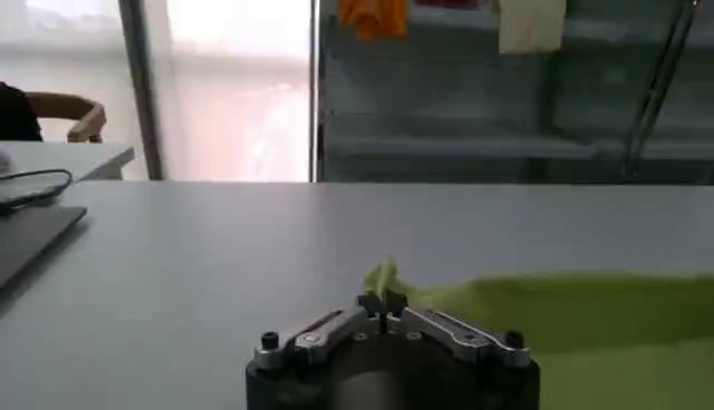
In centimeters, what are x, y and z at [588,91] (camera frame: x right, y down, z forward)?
(92.6, -47.4, 146.8)

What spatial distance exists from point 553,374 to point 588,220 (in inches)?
13.32

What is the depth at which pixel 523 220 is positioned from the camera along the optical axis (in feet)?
1.543

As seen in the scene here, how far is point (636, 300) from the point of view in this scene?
0.772 feet

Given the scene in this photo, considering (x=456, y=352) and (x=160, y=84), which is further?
(x=160, y=84)

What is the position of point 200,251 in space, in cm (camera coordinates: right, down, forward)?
(-15.3, 4.0, 35.6)

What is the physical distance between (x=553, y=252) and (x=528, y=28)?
0.880 meters

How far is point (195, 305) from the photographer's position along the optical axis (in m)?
0.283

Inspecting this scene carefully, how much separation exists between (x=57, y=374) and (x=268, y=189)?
327 mm

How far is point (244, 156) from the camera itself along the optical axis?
65.10 inches

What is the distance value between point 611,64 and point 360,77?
3.271 ft

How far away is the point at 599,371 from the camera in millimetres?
219

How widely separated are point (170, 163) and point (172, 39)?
0.516 metres

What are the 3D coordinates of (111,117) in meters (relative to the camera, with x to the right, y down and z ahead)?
(-1.056, -0.394, 1.558)

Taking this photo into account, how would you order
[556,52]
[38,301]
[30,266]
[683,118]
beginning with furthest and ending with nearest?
1. [683,118]
2. [556,52]
3. [30,266]
4. [38,301]

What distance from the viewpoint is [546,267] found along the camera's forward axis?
0.366 meters

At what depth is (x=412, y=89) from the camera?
1.409 metres

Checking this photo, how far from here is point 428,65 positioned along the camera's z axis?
4.522ft

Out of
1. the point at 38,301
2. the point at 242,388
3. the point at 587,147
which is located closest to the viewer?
the point at 242,388

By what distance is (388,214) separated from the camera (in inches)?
18.24

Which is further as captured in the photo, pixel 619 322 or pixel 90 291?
pixel 90 291

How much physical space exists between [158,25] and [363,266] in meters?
1.543

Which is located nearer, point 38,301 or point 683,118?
point 38,301
